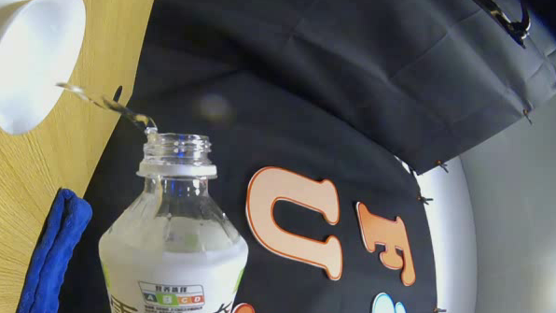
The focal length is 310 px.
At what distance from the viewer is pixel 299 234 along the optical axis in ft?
2.358

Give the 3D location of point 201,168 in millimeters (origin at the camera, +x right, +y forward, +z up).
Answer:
(-25, 98, -5)

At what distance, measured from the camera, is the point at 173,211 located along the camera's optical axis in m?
0.090

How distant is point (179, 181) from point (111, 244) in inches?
1.28

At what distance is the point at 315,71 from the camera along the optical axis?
0.970 metres

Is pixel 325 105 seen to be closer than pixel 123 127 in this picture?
No

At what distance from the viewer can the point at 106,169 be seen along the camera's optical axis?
55.4cm

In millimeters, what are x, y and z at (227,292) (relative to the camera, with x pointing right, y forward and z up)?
(-15, 88, -50)

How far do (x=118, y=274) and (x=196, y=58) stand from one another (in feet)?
2.950

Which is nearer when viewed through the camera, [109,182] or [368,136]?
[109,182]

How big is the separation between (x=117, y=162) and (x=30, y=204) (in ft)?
1.185

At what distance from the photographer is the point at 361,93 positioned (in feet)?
3.504

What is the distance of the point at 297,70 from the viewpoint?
95.0 centimetres

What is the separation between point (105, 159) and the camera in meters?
0.566

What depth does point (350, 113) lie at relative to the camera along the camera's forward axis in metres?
1.141

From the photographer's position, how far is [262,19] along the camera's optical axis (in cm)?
83.1

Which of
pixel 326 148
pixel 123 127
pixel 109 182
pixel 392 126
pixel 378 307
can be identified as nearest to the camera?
pixel 109 182

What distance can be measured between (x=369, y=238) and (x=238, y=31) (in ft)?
2.637

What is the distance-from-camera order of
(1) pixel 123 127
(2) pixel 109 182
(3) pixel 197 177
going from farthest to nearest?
1. (1) pixel 123 127
2. (2) pixel 109 182
3. (3) pixel 197 177

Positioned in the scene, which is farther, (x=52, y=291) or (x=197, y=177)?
(x=52, y=291)

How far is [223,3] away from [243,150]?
50.3cm

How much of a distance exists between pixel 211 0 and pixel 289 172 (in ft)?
1.976

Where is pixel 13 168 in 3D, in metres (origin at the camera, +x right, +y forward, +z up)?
(-0.209, 0.174, 0.001)
